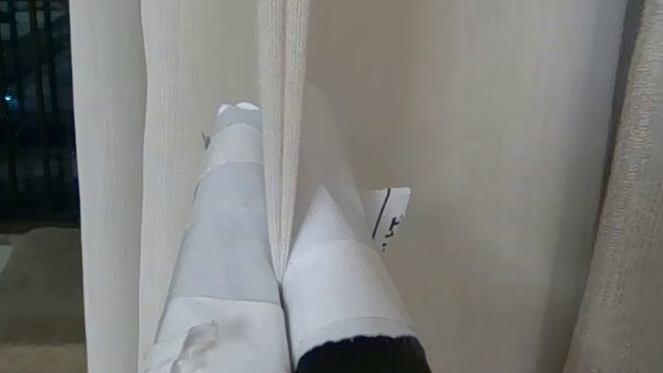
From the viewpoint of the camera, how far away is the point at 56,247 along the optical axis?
66.95 inches

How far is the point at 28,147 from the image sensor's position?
6.736 ft

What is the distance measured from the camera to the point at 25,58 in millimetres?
1920

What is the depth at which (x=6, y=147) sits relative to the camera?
2040mm

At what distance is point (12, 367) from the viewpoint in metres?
1.257

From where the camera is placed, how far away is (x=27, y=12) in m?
1.859

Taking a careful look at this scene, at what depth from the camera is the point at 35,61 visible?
192.8 centimetres

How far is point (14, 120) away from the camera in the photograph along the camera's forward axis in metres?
2.002
